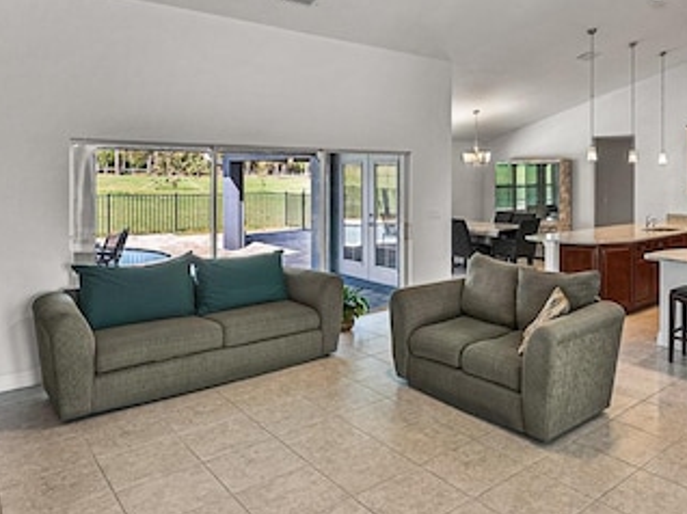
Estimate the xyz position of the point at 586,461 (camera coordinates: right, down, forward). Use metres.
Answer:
(1.28, 1.06, 3.19)

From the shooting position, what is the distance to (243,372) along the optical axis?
4.78 meters

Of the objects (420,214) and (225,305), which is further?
(420,214)

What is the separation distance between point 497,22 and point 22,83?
399cm

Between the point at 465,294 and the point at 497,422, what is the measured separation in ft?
3.63

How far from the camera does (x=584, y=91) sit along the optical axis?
8.63 meters

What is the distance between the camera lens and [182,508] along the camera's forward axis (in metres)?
3.13

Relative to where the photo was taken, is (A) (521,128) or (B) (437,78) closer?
(B) (437,78)

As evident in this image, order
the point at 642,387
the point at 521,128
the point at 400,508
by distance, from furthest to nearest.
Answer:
the point at 521,128
the point at 642,387
the point at 400,508

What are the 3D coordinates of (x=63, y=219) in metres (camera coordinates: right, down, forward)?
(-1.97, -0.32, 4.93)

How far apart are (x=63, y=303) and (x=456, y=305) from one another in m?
2.60

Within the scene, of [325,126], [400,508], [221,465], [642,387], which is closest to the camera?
[400,508]

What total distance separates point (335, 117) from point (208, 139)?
129 cm

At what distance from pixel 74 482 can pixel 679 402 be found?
3.49m

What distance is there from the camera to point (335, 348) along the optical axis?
5.37 m

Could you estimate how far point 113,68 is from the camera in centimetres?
490

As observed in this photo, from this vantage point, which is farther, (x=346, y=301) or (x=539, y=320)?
(x=346, y=301)

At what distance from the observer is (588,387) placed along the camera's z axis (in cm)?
352

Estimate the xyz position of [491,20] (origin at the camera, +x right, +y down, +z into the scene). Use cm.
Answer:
(144, -232, 563)

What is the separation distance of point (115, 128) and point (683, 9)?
5.68 m

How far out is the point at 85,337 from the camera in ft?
13.5

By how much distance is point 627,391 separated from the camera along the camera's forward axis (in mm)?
4093

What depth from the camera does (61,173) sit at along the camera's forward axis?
487 centimetres
